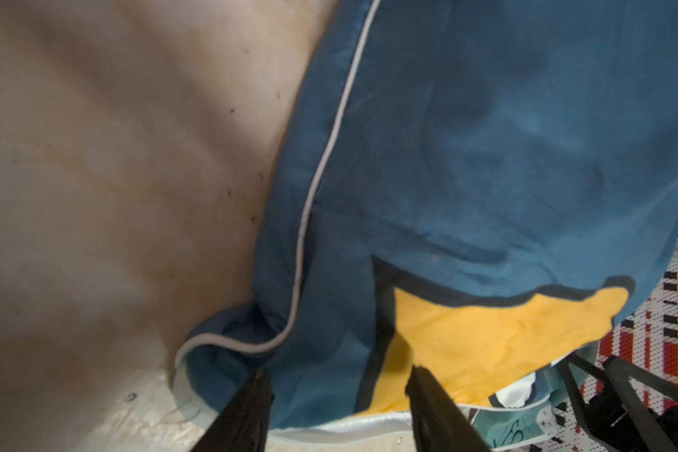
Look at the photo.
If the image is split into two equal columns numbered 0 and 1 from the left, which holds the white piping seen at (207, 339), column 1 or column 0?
column 0
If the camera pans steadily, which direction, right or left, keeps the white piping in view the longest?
left
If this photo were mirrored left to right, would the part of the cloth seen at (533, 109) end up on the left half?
yes
